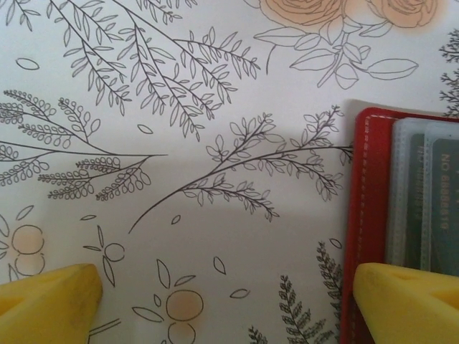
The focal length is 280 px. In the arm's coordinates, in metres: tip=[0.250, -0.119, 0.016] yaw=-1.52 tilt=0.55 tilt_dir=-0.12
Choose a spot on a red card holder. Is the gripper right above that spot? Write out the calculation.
Red card holder: at (367, 215)
Going straight down, the gripper lands at: (235, 270)
Gap right in the image ≈ 0.045 m
Gap up in the image ≈ 0.019 m
Image right, in the arm's axes = (cos(yaw), sin(yaw)) = (cos(-1.52), sin(-1.52)) = (0.051, -0.999)
Image up, in the arm's axes = (-sin(yaw), cos(yaw)) = (0.999, 0.051)
Move = gap right × image right + gap up × image up = 0.045 × (0.051, -0.999) + 0.019 × (0.999, 0.051) = (0.021, -0.044) m
Target = tip + move = (0.250, -0.119) + (0.021, -0.044) = (0.271, -0.163) m
Distance to move = √(0.021² + (-0.044)²) = 0.049 m
Lined up (within 0.02 m)? 0.049 ≥ 0.02, so no
